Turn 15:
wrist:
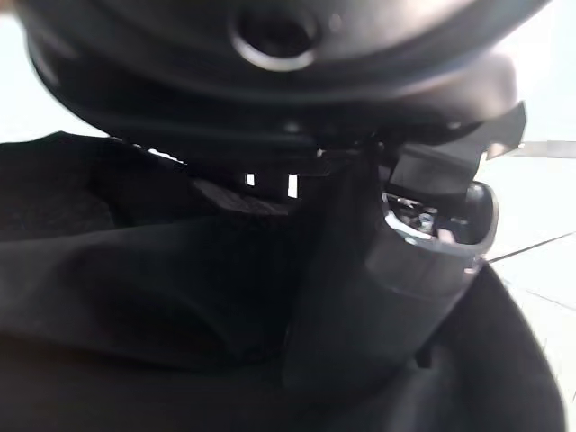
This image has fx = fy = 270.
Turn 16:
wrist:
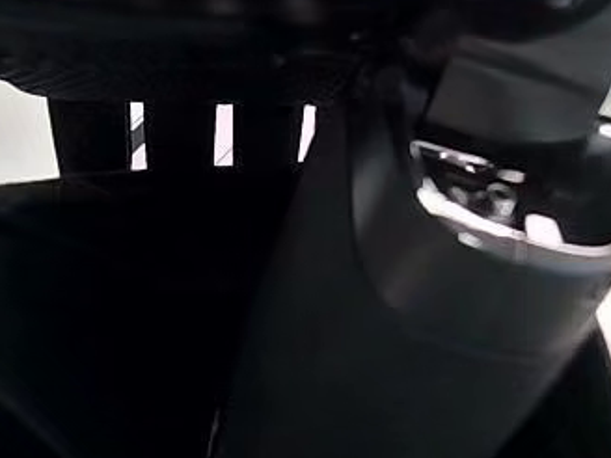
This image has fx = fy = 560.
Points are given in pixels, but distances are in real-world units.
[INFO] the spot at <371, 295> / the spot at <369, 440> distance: 1 in.
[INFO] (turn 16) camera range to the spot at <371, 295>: 3 in.
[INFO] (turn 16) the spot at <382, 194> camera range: 3 in.
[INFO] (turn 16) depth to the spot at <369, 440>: 3 in.
